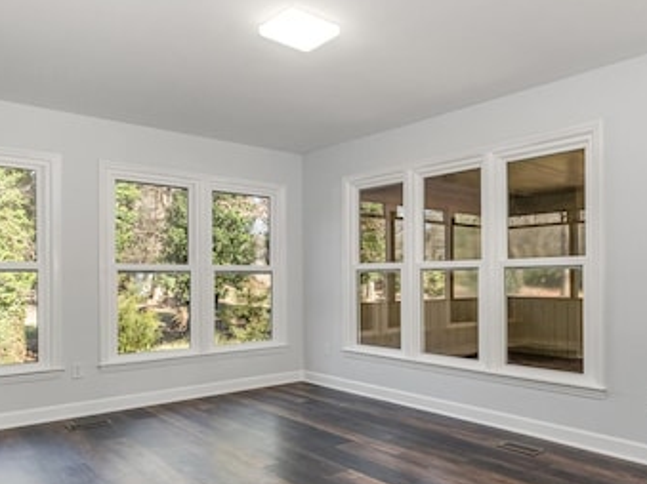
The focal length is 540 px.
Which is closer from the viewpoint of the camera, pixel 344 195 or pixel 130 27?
pixel 130 27

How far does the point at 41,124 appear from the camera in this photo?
4.84 m

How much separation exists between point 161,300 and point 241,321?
2.81 feet

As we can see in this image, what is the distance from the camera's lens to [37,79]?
4123mm

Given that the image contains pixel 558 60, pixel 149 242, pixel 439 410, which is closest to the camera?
pixel 558 60

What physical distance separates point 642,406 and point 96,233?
4.47 meters

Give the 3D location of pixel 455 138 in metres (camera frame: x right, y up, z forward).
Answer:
(1.13, 0.87, 4.50)

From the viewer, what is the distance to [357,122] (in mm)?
4976

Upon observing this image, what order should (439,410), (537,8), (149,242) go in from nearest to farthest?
(537,8) → (439,410) → (149,242)

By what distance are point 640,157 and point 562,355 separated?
4.78ft

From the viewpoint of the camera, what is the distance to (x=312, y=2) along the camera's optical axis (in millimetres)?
2843

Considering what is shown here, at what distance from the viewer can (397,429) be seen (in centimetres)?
401

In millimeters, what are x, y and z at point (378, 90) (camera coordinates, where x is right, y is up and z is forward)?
(442, 1123, 4099)

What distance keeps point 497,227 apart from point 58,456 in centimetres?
344

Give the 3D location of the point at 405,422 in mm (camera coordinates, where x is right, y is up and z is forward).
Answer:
(675, -1449, 4214)

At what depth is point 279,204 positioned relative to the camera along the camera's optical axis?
20.0 ft

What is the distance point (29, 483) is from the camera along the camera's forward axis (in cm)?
327

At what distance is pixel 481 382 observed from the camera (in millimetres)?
4128

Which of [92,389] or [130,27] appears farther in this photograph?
[92,389]

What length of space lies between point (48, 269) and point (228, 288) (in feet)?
5.23

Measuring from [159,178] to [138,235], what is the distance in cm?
56

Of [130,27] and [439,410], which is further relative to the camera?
[439,410]

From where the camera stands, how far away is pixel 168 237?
5437mm
